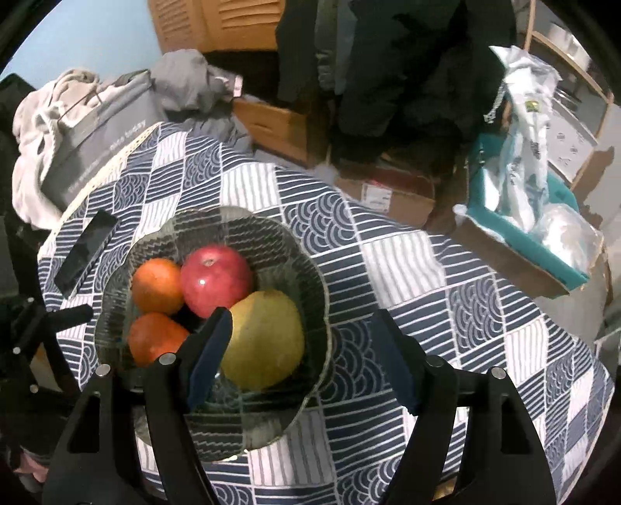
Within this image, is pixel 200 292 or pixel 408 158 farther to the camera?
pixel 408 158

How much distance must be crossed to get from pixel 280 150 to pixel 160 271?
708mm

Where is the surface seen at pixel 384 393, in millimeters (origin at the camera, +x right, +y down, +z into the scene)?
(70, 117, 164)

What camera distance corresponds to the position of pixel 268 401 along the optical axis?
0.185 meters

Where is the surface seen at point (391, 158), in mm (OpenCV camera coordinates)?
(279, -285, 659)

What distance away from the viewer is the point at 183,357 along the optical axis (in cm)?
7.3

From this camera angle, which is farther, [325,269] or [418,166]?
[418,166]

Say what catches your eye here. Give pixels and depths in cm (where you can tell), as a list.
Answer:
- apple (215, 280): 19.2 cm
- teal bin (520, 218)
- pear (264, 338): 16.3 cm

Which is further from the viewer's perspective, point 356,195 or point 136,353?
point 356,195

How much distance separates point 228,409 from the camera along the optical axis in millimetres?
184

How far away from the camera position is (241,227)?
27.4 centimetres

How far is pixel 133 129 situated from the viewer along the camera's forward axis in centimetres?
38.1

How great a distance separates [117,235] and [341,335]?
1.152 ft

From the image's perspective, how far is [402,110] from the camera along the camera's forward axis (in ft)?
1.391

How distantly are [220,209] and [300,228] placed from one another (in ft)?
0.339

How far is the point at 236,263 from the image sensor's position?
0.206 m

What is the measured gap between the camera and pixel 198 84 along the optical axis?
1.763ft

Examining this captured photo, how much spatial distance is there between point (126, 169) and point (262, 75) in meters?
0.625
